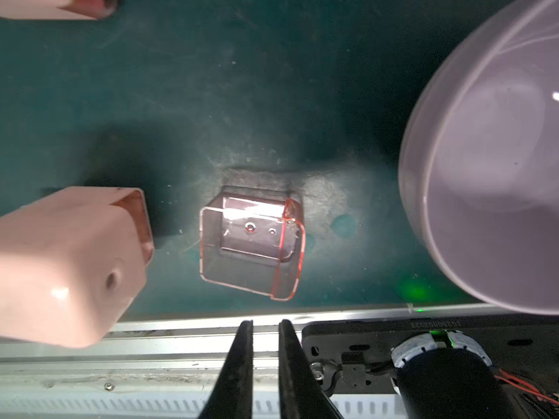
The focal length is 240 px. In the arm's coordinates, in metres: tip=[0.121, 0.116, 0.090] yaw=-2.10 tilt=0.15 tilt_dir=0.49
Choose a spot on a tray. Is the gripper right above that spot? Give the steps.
Tray: pixel (251, 244)
Going straight down, the gripper lands at: (273, 229)
Error right in the image ≈ -0.015 m
Error up in the image ≈ -0.014 m
Image right, in the arm's axes = (cos(yaw), sin(yaw)) = (cos(-2.10), sin(-2.10)) = (-0.505, -0.863)
Image up, in the arm's axes = (-sin(yaw), cos(yaw)) = (0.863, -0.505)
Move = error right * image right + error up * image up = -0.015 * (-0.505, -0.863) + (-0.014) * (0.863, -0.505) = (-0.005, 0.020) m
Goal = tip + move = (0.121, 0.116) + (-0.005, 0.020) = (0.116, 0.136) m
Length of the move = sqrt((-0.005)^2 + 0.020^2) = 0.021 m
Lined up (within 0.02 m)? 0.021 >= 0.02, so no
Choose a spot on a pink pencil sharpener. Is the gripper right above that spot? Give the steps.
Pink pencil sharpener: pixel (48, 262)
Going straight down, the gripper lands at: (273, 229)
Error right in the image ≈ -0.093 m
Error up in the image ≈ 0.018 m (as if seen from straight overhead; perspective puts the point's pixel below the landing spot)
Image right, in the arm's axes = (cos(yaw), sin(yaw)) = (cos(-2.10), sin(-2.10)) = (-0.505, -0.863)
Image up, in the arm's axes = (-sin(yaw), cos(yaw)) = (0.863, -0.505)
Move = error right * image right + error up * image up = -0.093 * (-0.505, -0.863) + 0.018 * (0.863, -0.505) = (0.062, 0.071) m
Goal = tip + move = (0.121, 0.116) + (0.062, 0.071) = (0.183, 0.187) m
Length of the move = sqrt(0.062^2 + 0.071^2) = 0.094 m
Lined up (within 0.02 m)? 0.094 >= 0.02, so no
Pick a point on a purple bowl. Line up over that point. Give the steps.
Purple bowl: pixel (509, 164)
Going straight down, the gripper lands at: (273, 229)
Error right in the image ≈ 0.127 m
Error up in the image ≈ 0.050 m
Image right, in the arm's axes = (cos(yaw), sin(yaw)) = (cos(-2.10), sin(-2.10)) = (-0.505, -0.863)
Image up, in the arm's axes = (-sin(yaw), cos(yaw)) = (0.863, -0.505)
Move = error right * image right + error up * image up = 0.127 * (-0.505, -0.863) + 0.050 * (0.863, -0.505) = (-0.021, -0.135) m
Goal = tip + move = (0.121, 0.116) + (-0.021, -0.135) = (0.100, -0.019) m
Length of the move = sqrt((-0.021)^2 + (-0.135)^2) = 0.137 m
Lined up before the move (within 0.02 m)? 0.137 >= 0.02, so no
